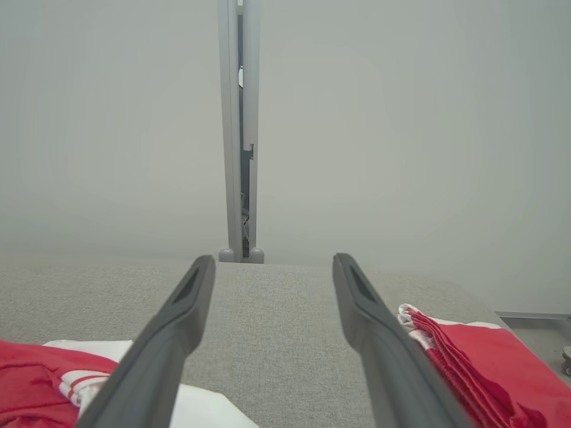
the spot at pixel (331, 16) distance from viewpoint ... 577 millimetres.
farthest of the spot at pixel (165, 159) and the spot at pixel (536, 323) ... The spot at pixel (536, 323).
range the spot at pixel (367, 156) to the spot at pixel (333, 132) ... 94 millimetres.
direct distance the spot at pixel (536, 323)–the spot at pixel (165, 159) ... 1116 millimetres.
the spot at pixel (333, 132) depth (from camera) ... 656 millimetres.
